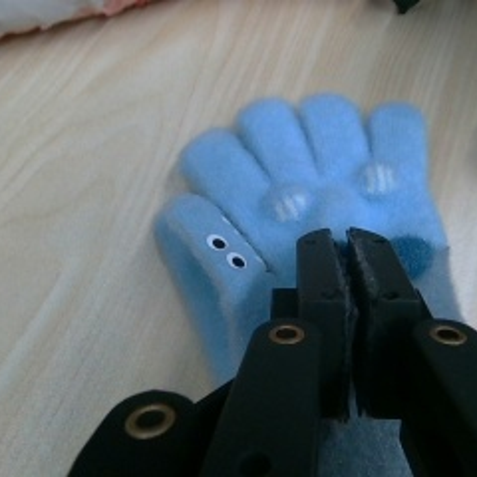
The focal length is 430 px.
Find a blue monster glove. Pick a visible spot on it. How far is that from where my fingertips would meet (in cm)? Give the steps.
Where the fingertips would meet: at (339, 267), depth ≈ 11.4 cm
Blue monster glove: at (307, 171), depth ≈ 13.8 cm
Forward = object depth − fingertip depth = 13.8 − 11.4 = 2.4 cm
Right of the fingertips ≈ -0.8 cm
Down from the fingertips ≈ -2.9 cm
Total distance = √(forward² + right² + down²) = √(2.4² + (-0.8)² + (-2.9)²) = 3.8 cm
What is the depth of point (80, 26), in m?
0.166
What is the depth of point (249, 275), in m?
0.109
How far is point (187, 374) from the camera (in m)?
0.121
